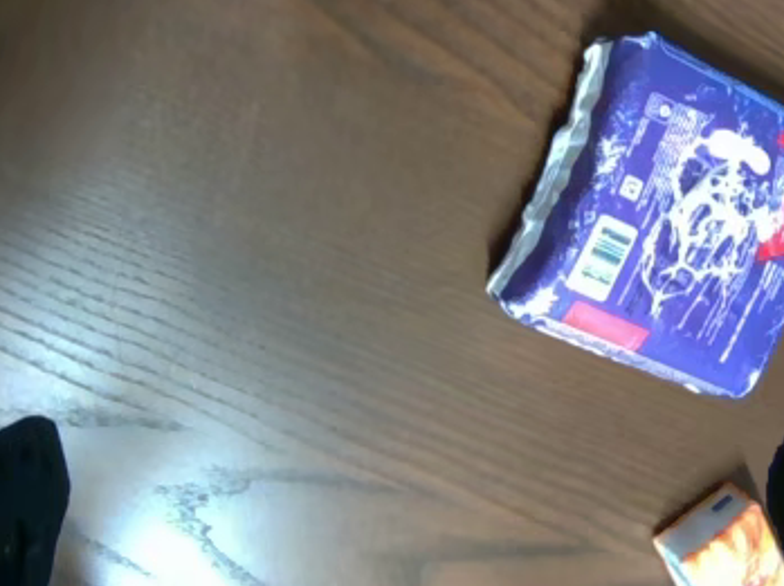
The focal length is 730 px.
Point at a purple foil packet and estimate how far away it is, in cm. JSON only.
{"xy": [695, 178], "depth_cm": 30.0}
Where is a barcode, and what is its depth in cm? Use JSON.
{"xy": [600, 261], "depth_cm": 29.6}
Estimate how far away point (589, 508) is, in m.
0.376
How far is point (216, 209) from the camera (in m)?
0.312
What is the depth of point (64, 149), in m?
0.295
